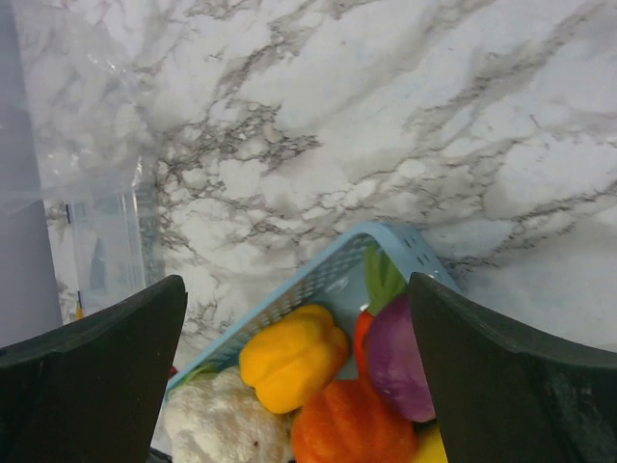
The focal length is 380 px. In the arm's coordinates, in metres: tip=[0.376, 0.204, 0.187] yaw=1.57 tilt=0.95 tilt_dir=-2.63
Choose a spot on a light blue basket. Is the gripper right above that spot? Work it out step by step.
Light blue basket: pixel (343, 280)
Where the gripper would land: (411, 247)
Error right in the picture ≈ -0.068 m
Error up in the picture ≈ -0.035 m
Picture right, in the arm's axes = (cos(yaw), sin(yaw)) = (cos(1.57), sin(1.57)) = (0.001, 1.000)
Picture up, in the arm's axes = (-sin(yaw), cos(yaw)) = (-1.000, 0.001)
Move = error right × picture right + error up × picture up = -0.068 × (0.001, 1.000) + (-0.035) × (-1.000, 0.001) = (0.035, -0.068) m
Goal = tip + move = (0.376, 0.204) + (0.035, -0.068) = (0.411, 0.136) m
Length of the move = √(0.035² + (-0.068)²) = 0.076 m
Lined up (within 0.02 m)? 0.076 ≥ 0.02, so no
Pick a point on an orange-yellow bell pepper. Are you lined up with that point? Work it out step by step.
Orange-yellow bell pepper: pixel (290, 361)
Where the gripper would land: (411, 247)
Error right in the picture ≈ -0.084 m
Error up in the picture ≈ -0.090 m
Picture right, in the arm's axes = (cos(yaw), sin(yaw)) = (cos(1.57), sin(1.57)) = (0.001, 1.000)
Picture up, in the arm's axes = (-sin(yaw), cos(yaw)) = (-1.000, 0.001)
Move = error right × picture right + error up × picture up = -0.084 × (0.001, 1.000) + (-0.090) × (-1.000, 0.001) = (0.090, -0.084) m
Goal = tip + move = (0.376, 0.204) + (0.090, -0.084) = (0.466, 0.120) m
Length of the move = √(0.090² + (-0.084)²) = 0.123 m
Lined up (within 0.02 m)? 0.123 ≥ 0.02, so no
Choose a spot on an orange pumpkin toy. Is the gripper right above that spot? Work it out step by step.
Orange pumpkin toy: pixel (345, 423)
Where the gripper would land: (411, 247)
Error right in the picture ≈ -0.019 m
Error up in the picture ≈ -0.103 m
Picture right, in the arm's axes = (cos(yaw), sin(yaw)) = (cos(1.57), sin(1.57)) = (0.001, 1.000)
Picture up, in the arm's axes = (-sin(yaw), cos(yaw)) = (-1.000, 0.001)
Move = error right × picture right + error up × picture up = -0.019 × (0.001, 1.000) + (-0.103) × (-1.000, 0.001) = (0.103, -0.019) m
Goal = tip + move = (0.376, 0.204) + (0.103, -0.019) = (0.479, 0.185) m
Length of the move = √(0.103² + (-0.019)²) = 0.105 m
Lined up (within 0.02 m)? 0.105 ≥ 0.02, so no
